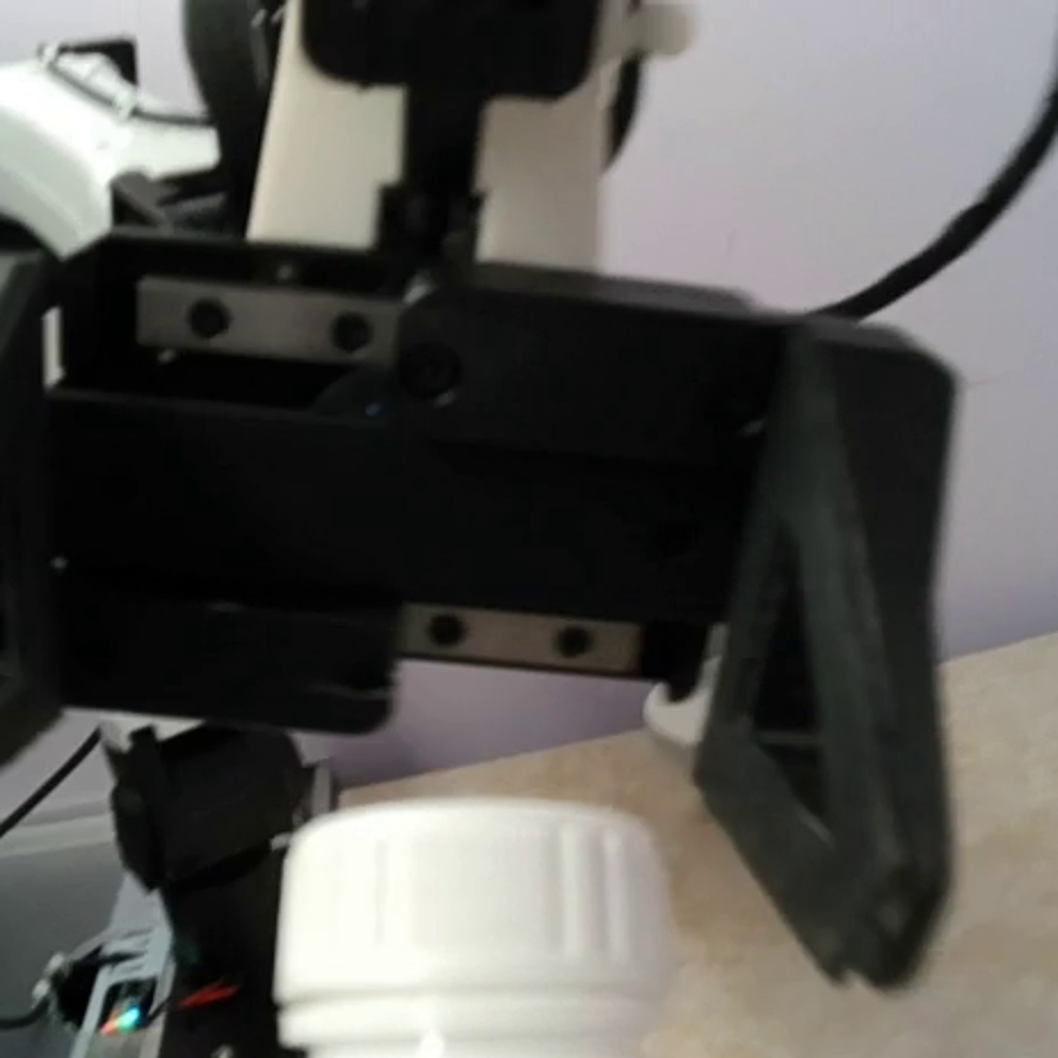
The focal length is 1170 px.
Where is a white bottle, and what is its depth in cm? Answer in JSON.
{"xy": [471, 947], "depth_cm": 7.3}
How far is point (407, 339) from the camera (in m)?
0.142
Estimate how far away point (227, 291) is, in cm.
15.5
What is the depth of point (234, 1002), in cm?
53.7
